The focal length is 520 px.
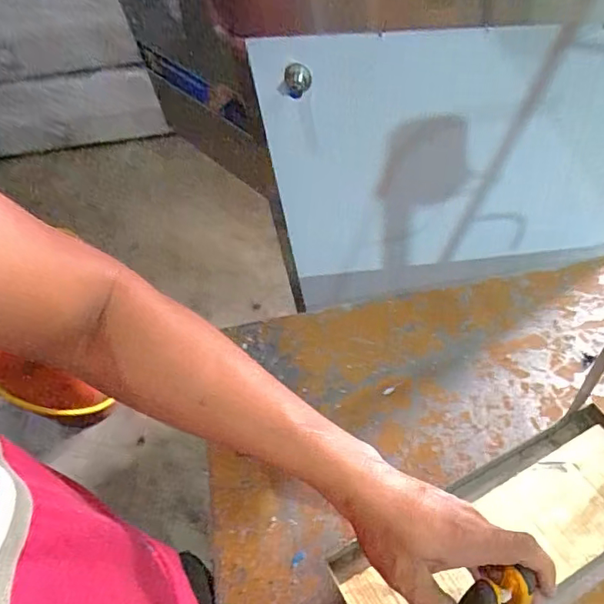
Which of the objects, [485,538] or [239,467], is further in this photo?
[239,467]

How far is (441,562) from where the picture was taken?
318 millimetres

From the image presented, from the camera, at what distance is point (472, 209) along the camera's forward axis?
878mm

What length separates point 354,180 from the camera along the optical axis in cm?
90.1

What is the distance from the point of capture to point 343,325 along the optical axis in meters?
0.831

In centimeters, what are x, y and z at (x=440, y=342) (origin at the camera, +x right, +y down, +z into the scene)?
(22.1, 6.4, 78.8)

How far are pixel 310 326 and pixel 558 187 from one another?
0.462m

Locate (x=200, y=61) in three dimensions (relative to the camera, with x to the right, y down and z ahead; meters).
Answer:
(-0.217, -0.555, 1.446)

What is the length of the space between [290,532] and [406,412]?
0.753 ft

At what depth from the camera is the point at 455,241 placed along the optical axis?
0.927m

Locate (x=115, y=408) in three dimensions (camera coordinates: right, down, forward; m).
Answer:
(-0.562, 0.352, 1.722)

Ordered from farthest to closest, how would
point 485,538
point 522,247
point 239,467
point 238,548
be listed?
point 522,247 → point 239,467 → point 238,548 → point 485,538

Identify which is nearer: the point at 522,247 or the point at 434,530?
the point at 434,530

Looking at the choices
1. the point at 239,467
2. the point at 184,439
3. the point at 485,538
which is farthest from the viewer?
the point at 184,439

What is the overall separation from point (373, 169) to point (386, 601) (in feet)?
2.124

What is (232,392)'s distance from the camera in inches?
15.33

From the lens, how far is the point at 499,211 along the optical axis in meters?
0.881

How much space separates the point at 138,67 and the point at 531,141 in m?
2.157

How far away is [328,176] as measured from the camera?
906 millimetres

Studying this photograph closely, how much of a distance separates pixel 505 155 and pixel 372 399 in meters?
0.433

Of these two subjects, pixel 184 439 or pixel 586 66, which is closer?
pixel 586 66

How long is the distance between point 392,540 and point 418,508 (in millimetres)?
29

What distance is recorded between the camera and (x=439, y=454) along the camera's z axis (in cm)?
66.5
